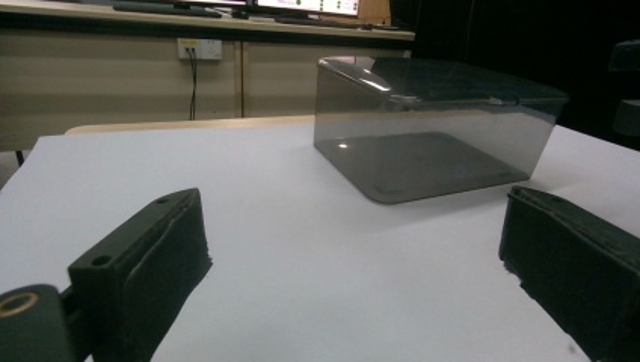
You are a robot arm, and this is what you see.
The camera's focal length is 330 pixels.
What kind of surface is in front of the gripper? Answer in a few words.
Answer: A flat white tabletop
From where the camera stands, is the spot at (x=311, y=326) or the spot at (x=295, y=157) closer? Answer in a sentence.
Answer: It's the spot at (x=311, y=326).
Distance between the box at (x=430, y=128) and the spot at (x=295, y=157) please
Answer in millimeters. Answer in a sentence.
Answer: They're about 158 millimeters apart.
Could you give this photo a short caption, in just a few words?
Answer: Clear plastic box between gripper jaws
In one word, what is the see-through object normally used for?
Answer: Storage
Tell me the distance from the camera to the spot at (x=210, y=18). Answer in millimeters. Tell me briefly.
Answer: About 1282 millimeters.
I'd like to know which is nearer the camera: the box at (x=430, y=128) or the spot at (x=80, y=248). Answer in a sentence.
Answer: The spot at (x=80, y=248) is in front.
